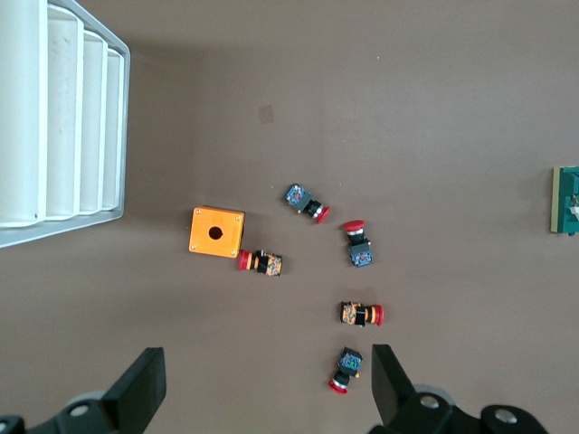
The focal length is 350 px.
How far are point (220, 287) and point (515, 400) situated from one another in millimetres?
622

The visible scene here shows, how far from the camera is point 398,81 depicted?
60.5cm

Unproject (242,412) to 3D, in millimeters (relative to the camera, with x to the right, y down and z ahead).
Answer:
(-95, 367, 667)

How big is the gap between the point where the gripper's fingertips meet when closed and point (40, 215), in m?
0.371

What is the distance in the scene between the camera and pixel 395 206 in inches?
24.87

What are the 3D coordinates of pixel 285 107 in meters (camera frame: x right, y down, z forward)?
(-0.012, -0.195, 0.601)

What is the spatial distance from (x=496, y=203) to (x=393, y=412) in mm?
633

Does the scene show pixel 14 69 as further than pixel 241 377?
No

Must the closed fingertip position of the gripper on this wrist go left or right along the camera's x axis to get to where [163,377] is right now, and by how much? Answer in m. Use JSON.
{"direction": "left", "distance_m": 0.046}

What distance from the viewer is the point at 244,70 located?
0.591m

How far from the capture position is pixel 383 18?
0.591 m

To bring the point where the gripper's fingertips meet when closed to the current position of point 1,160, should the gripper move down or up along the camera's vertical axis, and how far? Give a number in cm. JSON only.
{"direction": "up", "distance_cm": 12.8}

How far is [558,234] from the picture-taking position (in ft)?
2.143

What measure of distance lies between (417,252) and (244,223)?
32.0 cm

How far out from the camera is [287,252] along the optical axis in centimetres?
63.3

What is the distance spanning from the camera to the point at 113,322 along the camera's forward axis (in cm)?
63.3

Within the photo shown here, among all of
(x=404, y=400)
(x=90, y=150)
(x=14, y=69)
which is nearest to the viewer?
(x=404, y=400)

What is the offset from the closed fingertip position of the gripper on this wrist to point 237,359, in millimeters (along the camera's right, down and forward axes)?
(-92, 197, 489)

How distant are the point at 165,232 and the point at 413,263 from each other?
0.454m

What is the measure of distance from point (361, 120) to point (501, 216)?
31.6cm

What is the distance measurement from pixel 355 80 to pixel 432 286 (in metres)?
0.398

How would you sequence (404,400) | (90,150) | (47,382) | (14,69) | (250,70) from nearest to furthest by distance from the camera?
(404,400)
(14,69)
(90,150)
(250,70)
(47,382)

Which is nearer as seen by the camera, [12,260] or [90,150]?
[90,150]

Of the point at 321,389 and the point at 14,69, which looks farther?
the point at 321,389

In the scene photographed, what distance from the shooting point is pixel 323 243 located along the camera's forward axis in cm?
63.4

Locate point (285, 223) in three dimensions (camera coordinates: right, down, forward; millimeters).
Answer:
(-12, 5, 626)

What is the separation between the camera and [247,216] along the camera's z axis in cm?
62.1
